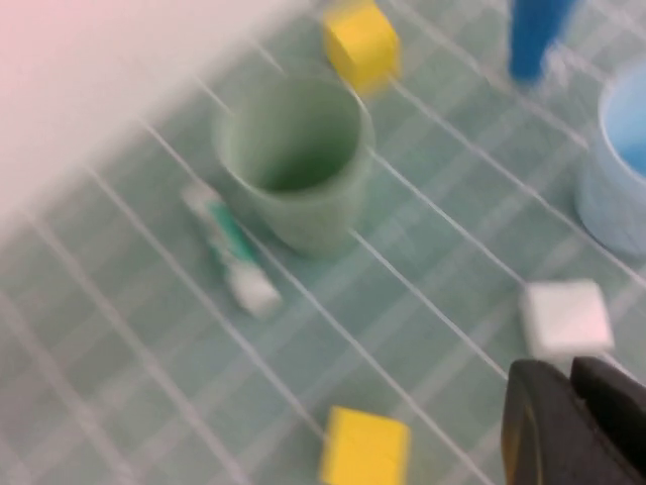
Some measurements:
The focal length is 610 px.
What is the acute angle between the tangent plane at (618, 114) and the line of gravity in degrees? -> 9 degrees
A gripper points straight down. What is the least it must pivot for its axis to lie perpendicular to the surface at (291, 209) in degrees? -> 86 degrees
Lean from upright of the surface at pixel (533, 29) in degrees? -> 5 degrees
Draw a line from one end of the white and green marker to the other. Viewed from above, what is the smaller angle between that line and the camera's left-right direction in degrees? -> 60 degrees
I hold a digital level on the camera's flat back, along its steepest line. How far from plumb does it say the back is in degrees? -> 63 degrees
